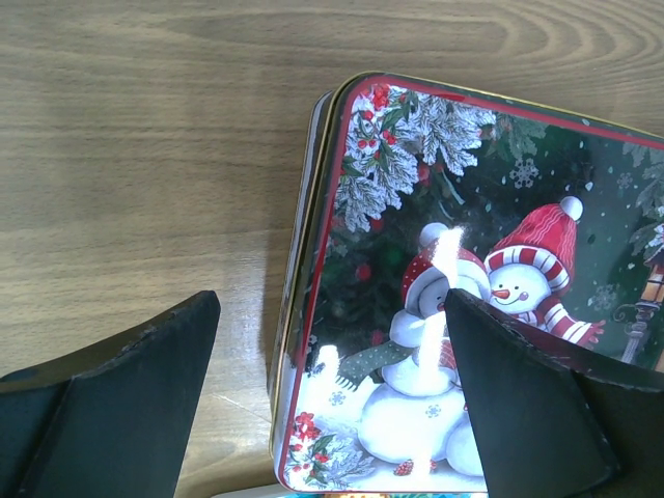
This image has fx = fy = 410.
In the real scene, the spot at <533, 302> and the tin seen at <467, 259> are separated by 3.3 centimetres, point to point.
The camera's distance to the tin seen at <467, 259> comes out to 14.6 centimetres.
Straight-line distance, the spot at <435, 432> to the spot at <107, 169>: 17.7 centimetres.
